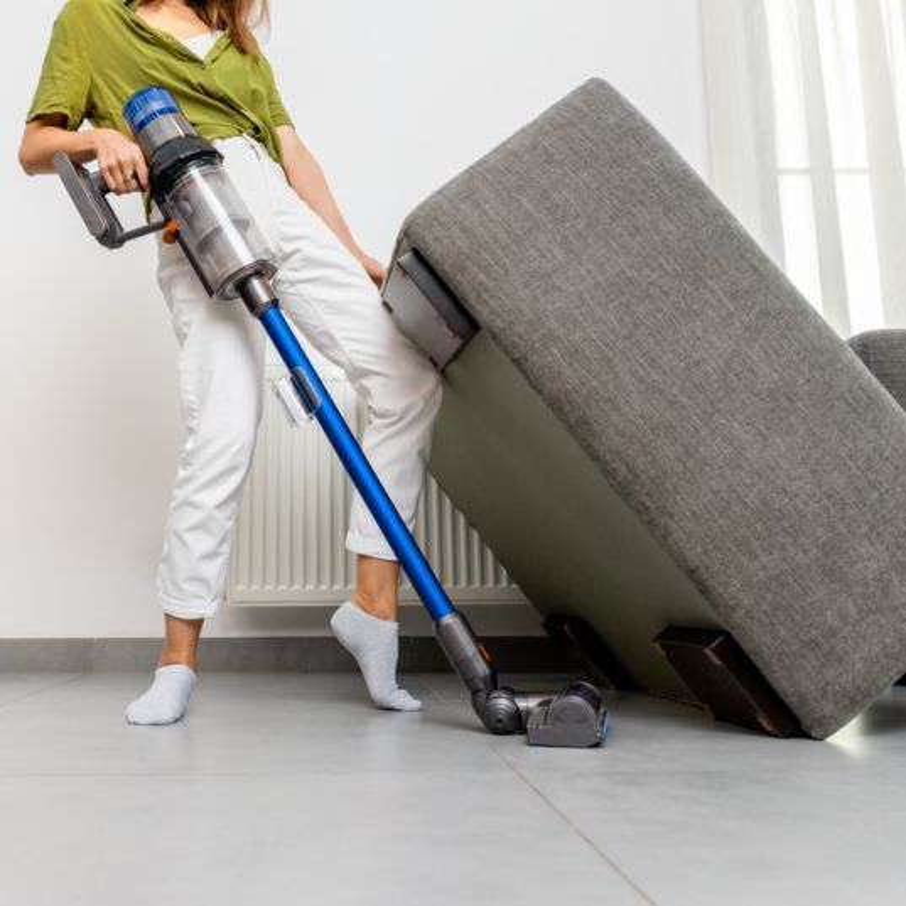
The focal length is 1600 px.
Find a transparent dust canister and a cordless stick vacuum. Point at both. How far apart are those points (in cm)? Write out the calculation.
Transparent dust canister: at (218, 230), depth ≈ 243.1 cm
Cordless stick vacuum: at (302, 392), depth ≈ 243.2 cm
Offset in the image plane ≈ 27.7 cm
Depth offset = 243.2 - 243.1 = 0.1 cm
Total distance = √(offset in the image plane² + depth offset²) = √(27.7² + 0.1²) = 27.7 cm
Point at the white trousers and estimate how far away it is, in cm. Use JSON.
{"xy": [238, 383], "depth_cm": 254.8}
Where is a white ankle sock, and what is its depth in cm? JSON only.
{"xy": [373, 655], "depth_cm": 250.9}
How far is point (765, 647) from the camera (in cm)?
210.1
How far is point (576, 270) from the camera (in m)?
2.139
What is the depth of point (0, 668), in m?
3.413
